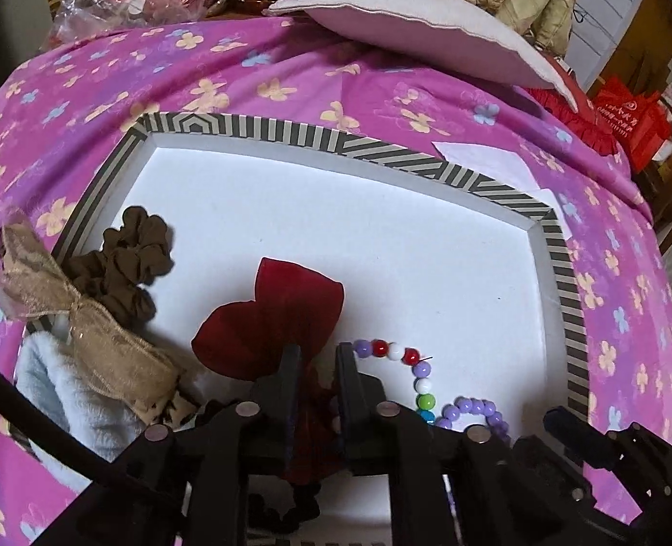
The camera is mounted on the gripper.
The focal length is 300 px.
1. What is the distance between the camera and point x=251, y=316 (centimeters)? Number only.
12.7
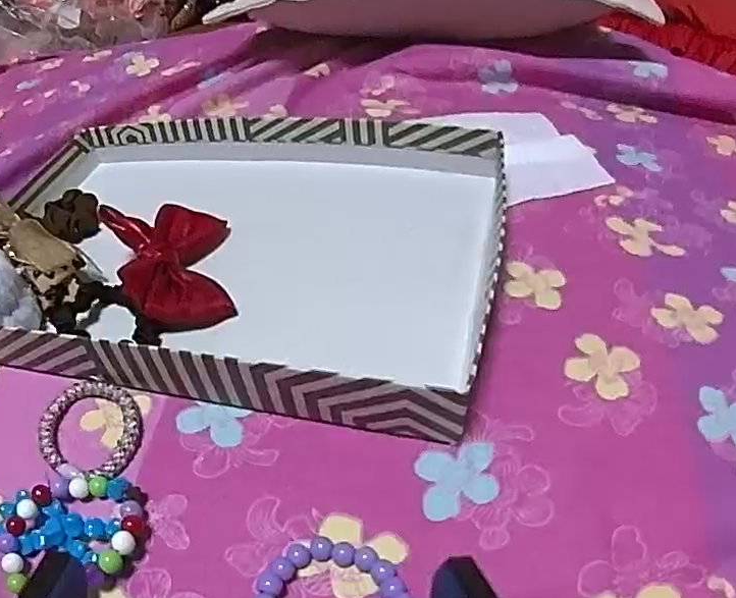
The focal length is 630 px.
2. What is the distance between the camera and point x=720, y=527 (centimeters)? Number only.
22.8
